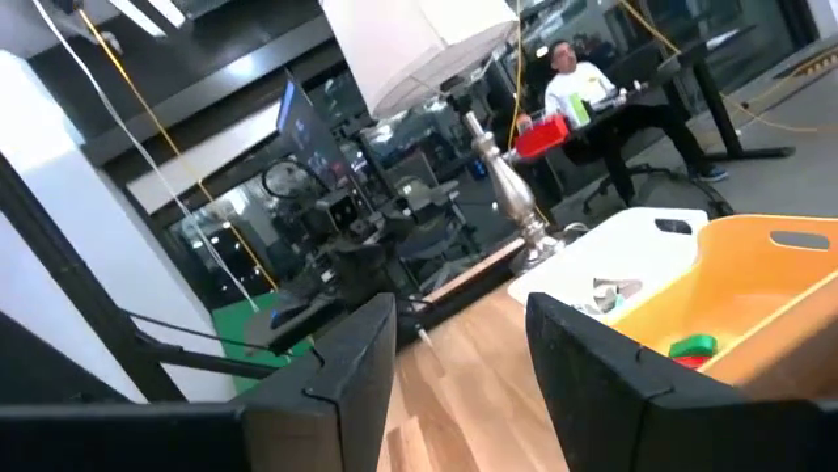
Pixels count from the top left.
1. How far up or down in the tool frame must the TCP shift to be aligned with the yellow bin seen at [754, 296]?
down 0.133 m
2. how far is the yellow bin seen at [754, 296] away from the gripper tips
approx. 0.403 m
